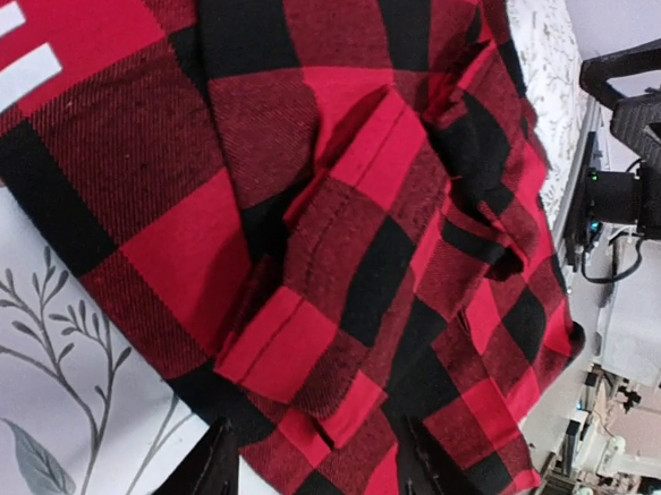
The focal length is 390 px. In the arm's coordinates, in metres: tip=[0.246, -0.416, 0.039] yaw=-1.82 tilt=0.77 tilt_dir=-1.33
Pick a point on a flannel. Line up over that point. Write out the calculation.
Flannel: pixel (286, 175)
Going straight down, the gripper lands at: (264, 397)
Offset right in the picture ≈ 0.007 m
Offset up in the picture ≈ 0.068 m
Picture right, in the arm's axes = (cos(yaw), sin(yaw)) = (cos(-1.82), sin(-1.82)) = (-0.247, -0.969)
Picture up, in the arm's axes = (-sin(yaw), cos(yaw)) = (0.969, -0.247)
Move = offset right × picture right + offset up × picture up = 0.007 × (-0.247, -0.969) + 0.068 × (0.969, -0.247) = (0.064, -0.024) m
Target = tip + move = (0.246, -0.416) + (0.064, -0.024) = (0.310, -0.440) m
Length of the move = √(0.064² + (-0.024)²) = 0.068 m
Lined up before moving (within 0.02 m)? 0.068 ≥ 0.02, so no
